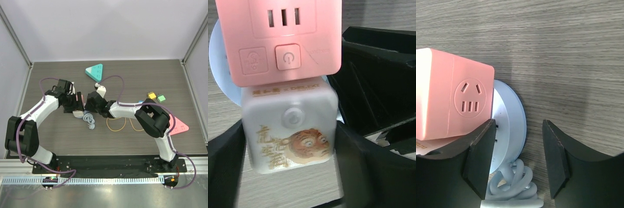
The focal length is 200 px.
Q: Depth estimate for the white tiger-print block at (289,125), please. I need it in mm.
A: 112 mm
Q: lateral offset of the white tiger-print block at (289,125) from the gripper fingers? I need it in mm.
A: 1 mm to the left
